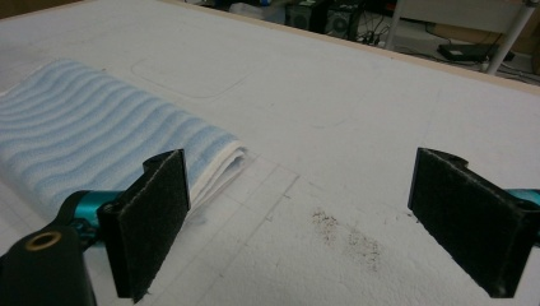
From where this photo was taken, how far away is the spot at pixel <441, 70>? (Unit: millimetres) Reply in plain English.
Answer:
The distance between the lens and the spot at pixel <441, 70> is 354 millimetres.
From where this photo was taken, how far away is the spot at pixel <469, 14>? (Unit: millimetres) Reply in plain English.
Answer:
The distance between the lens and the spot at pixel <469, 14> is 1515 millimetres.
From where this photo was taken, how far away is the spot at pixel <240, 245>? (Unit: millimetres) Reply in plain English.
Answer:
The distance between the lens and the spot at pixel <240, 245> is 175 millimetres.
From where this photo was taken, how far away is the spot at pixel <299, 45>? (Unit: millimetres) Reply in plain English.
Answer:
The distance between the lens and the spot at pixel <299, 45> is 408 millimetres.
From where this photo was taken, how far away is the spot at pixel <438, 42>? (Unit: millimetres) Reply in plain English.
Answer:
The distance between the lens and the spot at pixel <438, 42> is 2042 millimetres.
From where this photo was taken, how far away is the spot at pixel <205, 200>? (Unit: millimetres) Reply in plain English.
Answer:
The distance between the lens and the spot at pixel <205, 200> is 195 millimetres.
